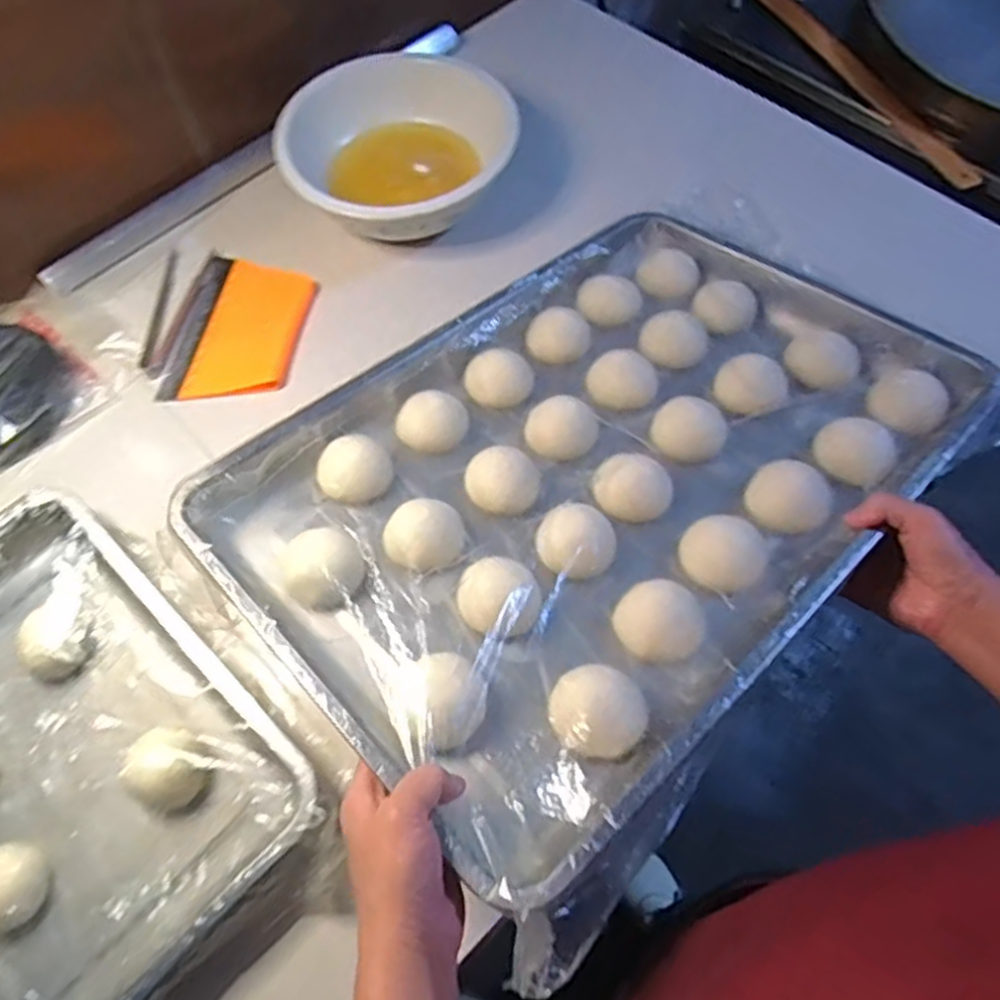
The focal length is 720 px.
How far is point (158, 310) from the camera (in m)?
0.783
